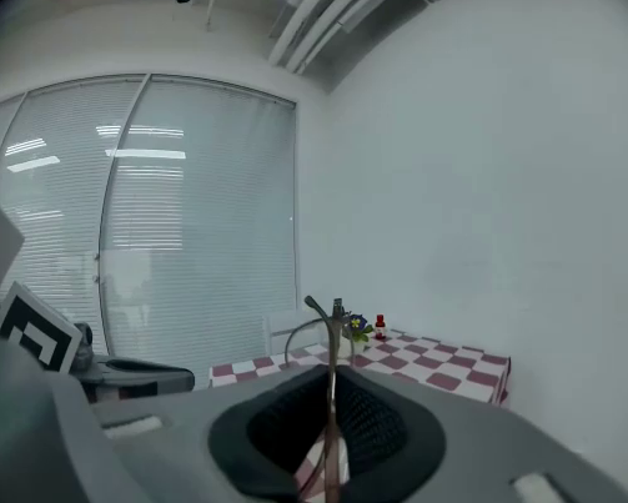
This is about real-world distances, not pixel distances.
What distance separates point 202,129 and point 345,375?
1.34 meters

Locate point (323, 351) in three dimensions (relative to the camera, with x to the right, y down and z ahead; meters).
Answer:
(0.032, 0.369, 0.640)

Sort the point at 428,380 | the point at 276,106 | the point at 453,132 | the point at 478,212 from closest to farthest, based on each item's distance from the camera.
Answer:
the point at 428,380 < the point at 478,212 < the point at 453,132 < the point at 276,106

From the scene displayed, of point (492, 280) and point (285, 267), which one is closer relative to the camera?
point (492, 280)

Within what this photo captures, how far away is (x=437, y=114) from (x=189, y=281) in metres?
1.38

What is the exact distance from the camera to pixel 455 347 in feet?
1.67

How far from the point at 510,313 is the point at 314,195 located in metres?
1.19

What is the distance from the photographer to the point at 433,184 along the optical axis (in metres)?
0.67

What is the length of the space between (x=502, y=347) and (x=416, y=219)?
0.60 metres

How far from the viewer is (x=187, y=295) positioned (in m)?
0.86

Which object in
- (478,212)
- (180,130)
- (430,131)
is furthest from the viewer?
(180,130)

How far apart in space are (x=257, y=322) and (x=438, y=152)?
3.985ft

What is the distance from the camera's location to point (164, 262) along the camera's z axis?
32.31 inches

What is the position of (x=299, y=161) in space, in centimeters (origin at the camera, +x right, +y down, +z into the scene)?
(-10.5, -59.6, 121.6)

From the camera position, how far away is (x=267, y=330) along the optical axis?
3.127 ft

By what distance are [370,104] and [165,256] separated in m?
1.40

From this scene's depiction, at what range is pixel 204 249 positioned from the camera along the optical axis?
92.2cm

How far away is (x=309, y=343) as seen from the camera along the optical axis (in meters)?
1.07

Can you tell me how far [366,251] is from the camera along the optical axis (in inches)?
39.03

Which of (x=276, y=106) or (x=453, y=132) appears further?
(x=276, y=106)

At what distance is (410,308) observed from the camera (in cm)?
73.8

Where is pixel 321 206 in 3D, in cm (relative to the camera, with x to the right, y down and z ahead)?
(4.8, -30.2, 126.3)

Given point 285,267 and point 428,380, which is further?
point 285,267
